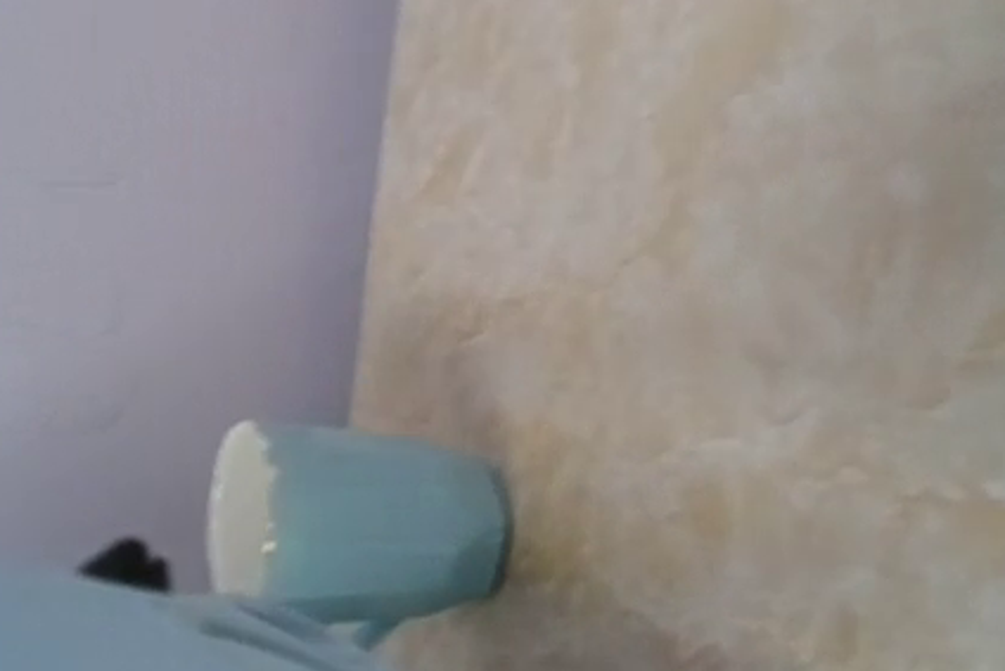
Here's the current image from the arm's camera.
- open gripper how much for the mug? (Unit: inches) A rough figure will do.
- around 3 inches
- So how far away from us is the mug in this picture? (Unit: inches) A rough figure will do.
- around 18 inches
- Guess the length of the mug. (Unit: inches) A rough figure will do.
- around 5 inches
